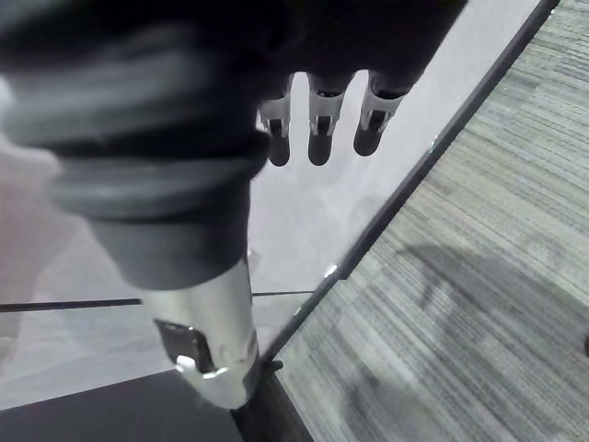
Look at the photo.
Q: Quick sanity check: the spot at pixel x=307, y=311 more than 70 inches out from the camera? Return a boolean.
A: false
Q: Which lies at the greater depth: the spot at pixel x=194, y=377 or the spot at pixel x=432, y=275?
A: the spot at pixel x=432, y=275
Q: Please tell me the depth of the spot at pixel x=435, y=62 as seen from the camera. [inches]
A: 18.7 inches
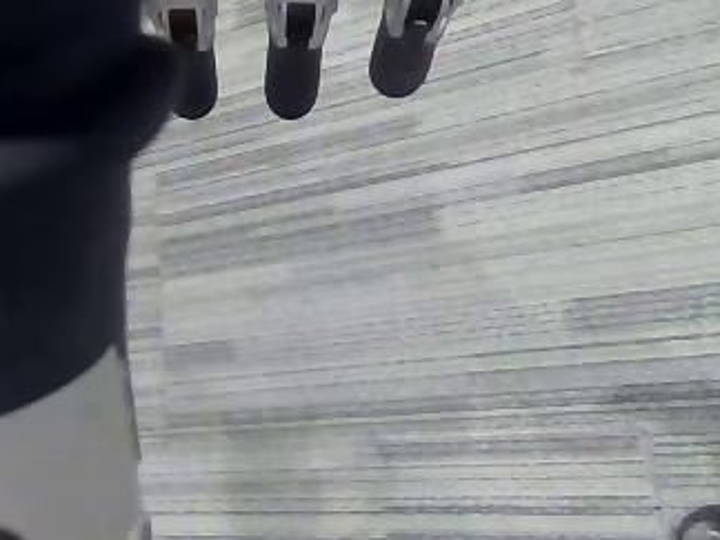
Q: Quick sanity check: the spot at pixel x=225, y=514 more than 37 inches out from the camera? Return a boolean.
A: false
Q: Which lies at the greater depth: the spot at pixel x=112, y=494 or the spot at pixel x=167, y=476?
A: the spot at pixel x=167, y=476
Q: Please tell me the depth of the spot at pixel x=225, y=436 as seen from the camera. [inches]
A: 29.8 inches
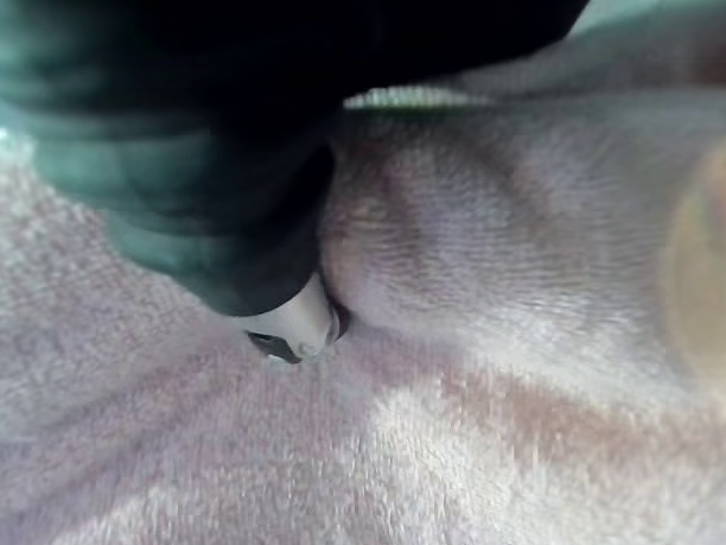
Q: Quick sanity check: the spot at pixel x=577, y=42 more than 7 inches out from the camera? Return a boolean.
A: false
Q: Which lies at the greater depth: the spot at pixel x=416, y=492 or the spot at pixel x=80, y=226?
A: the spot at pixel x=416, y=492
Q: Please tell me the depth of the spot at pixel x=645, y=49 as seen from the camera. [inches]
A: 4.2 inches
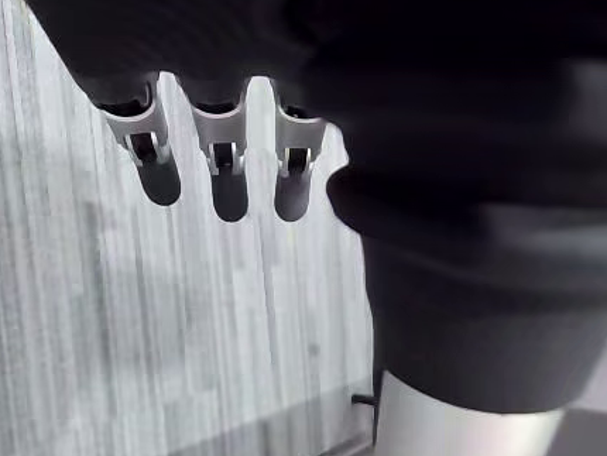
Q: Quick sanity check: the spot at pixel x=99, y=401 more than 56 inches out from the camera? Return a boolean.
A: false
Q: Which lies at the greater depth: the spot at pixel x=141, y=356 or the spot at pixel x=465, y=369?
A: the spot at pixel x=141, y=356
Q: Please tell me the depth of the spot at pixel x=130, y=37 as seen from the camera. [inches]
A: 2.7 inches
